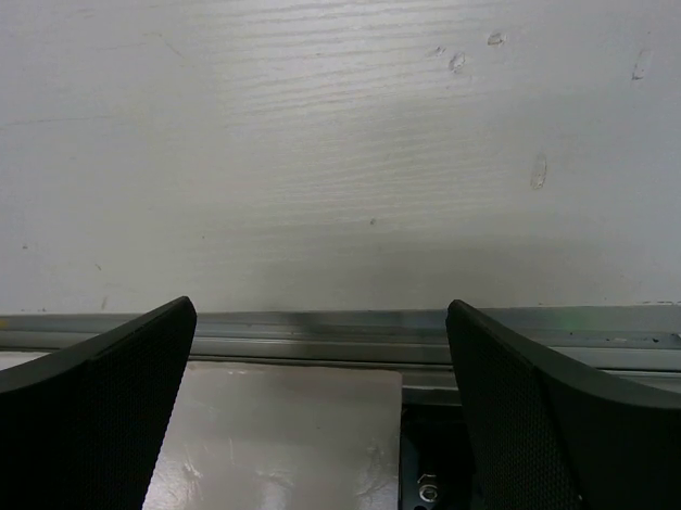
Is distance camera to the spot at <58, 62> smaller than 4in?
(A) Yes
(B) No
B
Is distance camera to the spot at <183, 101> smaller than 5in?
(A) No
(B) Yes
A
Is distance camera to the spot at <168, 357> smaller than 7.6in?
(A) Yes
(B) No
A
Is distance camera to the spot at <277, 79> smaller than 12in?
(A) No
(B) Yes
B
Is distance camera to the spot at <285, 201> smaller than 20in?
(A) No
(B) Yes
B
